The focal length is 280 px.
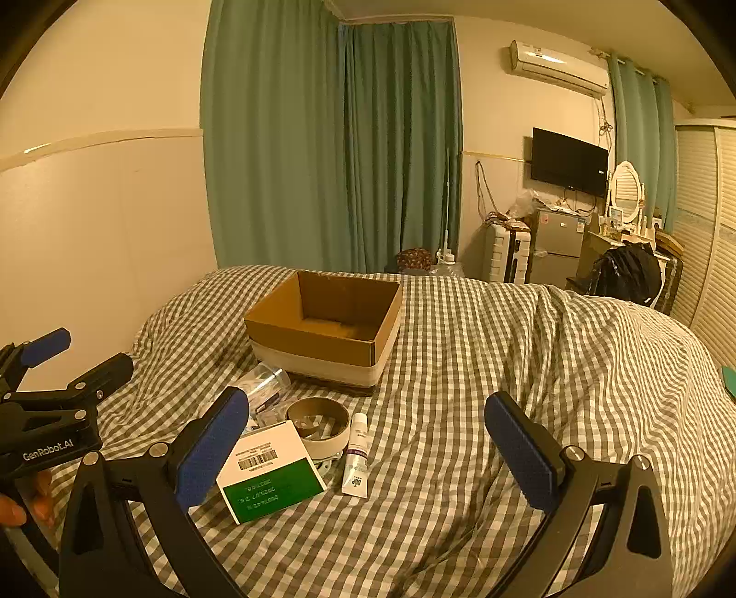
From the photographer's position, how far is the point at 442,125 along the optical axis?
6.239ft

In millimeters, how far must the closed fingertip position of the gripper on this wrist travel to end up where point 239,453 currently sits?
169

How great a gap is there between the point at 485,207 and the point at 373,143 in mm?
1060

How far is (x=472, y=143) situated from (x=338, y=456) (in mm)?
2319

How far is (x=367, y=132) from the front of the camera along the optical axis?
2043 millimetres

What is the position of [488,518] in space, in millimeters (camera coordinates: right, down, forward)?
(119, 207, 205)

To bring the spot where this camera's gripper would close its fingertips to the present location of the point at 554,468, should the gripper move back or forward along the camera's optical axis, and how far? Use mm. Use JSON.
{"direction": "back", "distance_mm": 71}

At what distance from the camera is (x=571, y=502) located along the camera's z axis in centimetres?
4.5

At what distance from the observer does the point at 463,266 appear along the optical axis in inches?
90.95

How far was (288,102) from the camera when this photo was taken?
1.15 metres

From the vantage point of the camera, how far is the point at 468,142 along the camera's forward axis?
1872 millimetres

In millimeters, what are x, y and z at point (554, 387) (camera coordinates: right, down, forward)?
(280, 118, 347)

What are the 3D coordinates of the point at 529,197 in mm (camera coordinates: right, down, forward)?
(1201, -831, 1755)

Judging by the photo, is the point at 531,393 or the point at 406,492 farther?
the point at 531,393

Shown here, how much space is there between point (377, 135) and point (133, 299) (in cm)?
214.9

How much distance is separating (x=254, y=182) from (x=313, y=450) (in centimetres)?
116.9

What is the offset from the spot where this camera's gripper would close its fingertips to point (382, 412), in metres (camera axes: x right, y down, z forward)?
(0.019, 0.114, 0.265)

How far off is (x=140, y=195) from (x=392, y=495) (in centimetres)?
83.7

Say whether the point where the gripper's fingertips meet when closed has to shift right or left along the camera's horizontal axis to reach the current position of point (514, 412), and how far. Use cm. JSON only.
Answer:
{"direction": "right", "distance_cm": 5.0}

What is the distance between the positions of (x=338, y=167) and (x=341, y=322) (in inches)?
71.67

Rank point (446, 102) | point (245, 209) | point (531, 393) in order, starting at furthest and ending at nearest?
point (446, 102) > point (245, 209) > point (531, 393)

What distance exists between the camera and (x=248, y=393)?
0.38 m

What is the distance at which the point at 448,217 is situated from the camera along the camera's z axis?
222.2 cm

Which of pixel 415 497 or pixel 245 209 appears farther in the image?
pixel 245 209

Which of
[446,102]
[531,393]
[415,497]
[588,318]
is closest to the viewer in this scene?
[415,497]

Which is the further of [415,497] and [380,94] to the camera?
[380,94]

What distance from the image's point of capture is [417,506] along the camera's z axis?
24.9 centimetres
